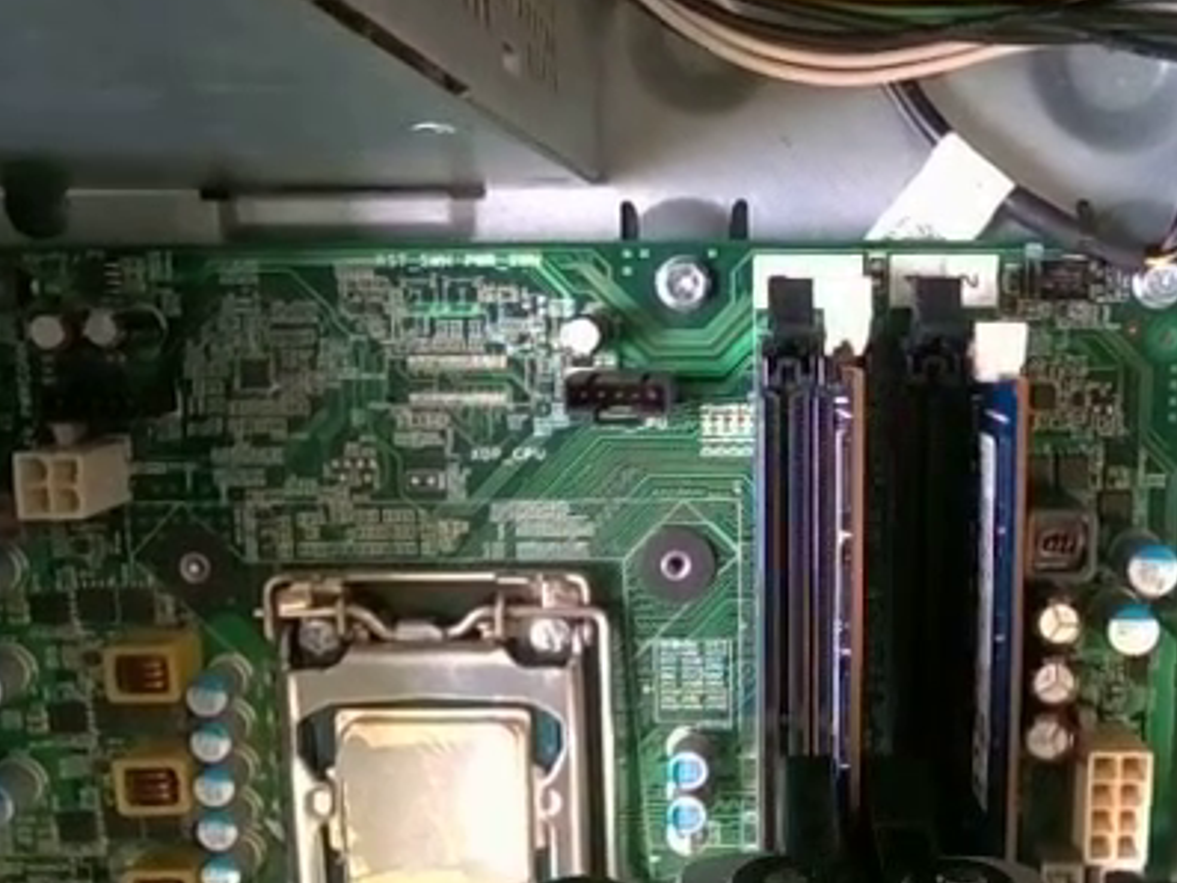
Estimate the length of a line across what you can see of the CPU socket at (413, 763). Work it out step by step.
Physical size ~ 4.9 cm
Endpoints: (296, 776), (611, 743)
Size in the image = sqrt((611 - 296)**2 + (776 - 743)**2) = 317 px
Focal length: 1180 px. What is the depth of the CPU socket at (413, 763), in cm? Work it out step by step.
Distance = focal length * physical size / size in the image = 1180 * 4.9 / 317 = 18.2 cm
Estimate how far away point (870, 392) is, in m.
0.163
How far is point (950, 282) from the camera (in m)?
0.162
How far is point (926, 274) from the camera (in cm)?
17.1
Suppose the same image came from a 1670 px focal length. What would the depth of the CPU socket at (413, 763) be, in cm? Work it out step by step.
Distance = focal length * physical size / size in the image = 1670 * 4.9 / 317 = 25.8 cm
